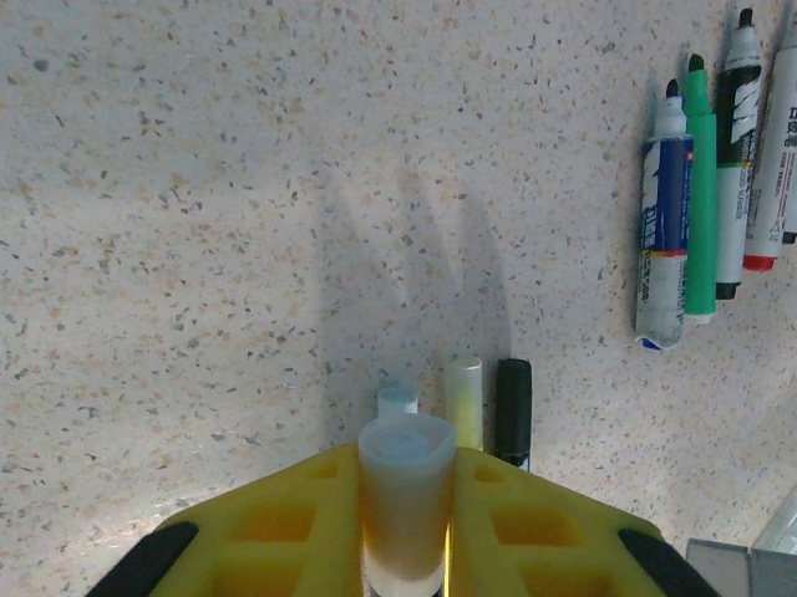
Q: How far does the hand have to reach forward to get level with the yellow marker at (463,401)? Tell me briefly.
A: Around 8.5 cm to go.
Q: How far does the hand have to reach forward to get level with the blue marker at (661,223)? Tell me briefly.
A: Around 13.9 cm to go.
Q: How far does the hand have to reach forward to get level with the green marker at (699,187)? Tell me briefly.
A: Around 15.1 cm to go.
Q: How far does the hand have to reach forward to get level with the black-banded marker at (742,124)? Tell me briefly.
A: Around 17.2 cm to go.
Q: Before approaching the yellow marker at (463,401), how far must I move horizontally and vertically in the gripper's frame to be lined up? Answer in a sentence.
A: To center the yellow marker at (463,401) on the tool axis, the gripper moves 2.3 cm right and 5.0 cm down.
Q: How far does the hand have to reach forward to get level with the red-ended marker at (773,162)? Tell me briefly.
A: Around 17.6 cm to go.
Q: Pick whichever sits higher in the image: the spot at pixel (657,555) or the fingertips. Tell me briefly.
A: The fingertips are higher in the image.
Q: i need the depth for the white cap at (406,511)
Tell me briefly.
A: Somewhere near 8.4 cm.
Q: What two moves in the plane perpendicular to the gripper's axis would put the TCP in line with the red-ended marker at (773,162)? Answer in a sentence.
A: To line the gripper up with the red-ended marker at (773,162) in its own frame, it should move 18.0 cm right and 2.5 cm up.
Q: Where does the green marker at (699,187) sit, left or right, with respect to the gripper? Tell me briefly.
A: Right!
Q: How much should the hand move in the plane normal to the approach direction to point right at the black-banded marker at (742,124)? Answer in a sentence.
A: It's 15.7 cm right and 4.3 cm up in the gripper's frame.
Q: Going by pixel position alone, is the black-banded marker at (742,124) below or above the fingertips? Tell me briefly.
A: In the image, the black-banded marker at (742,124) is above the fingertips.
